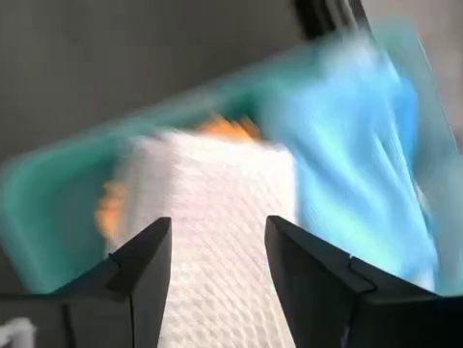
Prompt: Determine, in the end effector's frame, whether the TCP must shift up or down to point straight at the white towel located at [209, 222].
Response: Down.

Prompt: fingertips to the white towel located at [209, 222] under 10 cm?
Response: Yep.

